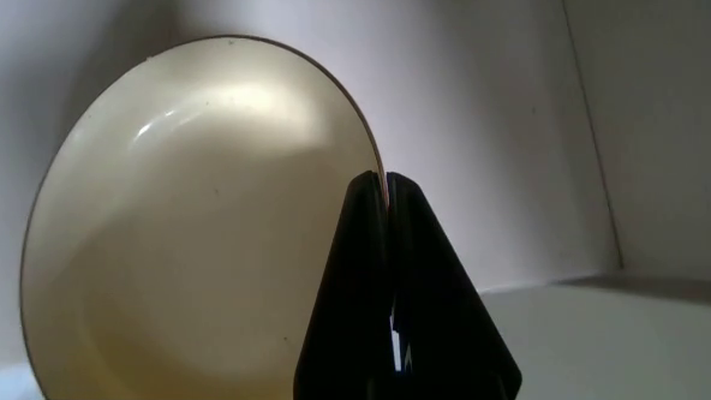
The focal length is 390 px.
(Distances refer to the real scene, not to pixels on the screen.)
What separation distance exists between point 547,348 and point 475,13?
177 millimetres

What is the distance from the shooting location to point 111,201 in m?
0.18

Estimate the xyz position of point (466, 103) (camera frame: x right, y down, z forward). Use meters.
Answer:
(0.059, -0.051, 0.206)

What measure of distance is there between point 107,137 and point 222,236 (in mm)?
68

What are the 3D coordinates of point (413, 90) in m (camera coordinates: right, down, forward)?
(0.031, -0.058, 0.207)

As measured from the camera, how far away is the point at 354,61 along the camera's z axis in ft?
0.68

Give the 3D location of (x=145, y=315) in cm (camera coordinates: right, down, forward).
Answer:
(-9.2, 5.1, 17.1)

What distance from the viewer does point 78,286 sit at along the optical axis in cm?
16.7

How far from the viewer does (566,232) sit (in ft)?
0.64

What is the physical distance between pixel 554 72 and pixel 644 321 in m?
0.13

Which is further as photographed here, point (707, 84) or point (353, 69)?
point (353, 69)

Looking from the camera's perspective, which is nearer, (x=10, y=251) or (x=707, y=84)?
(x=707, y=84)

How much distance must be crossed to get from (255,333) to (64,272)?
87mm

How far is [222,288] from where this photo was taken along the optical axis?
172mm

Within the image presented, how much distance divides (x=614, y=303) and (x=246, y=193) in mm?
181

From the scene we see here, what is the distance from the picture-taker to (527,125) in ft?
0.67

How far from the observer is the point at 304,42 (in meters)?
0.21

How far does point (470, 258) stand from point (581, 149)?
0.268 feet

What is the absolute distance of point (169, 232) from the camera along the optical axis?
0.18m

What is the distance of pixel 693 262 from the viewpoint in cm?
14.5
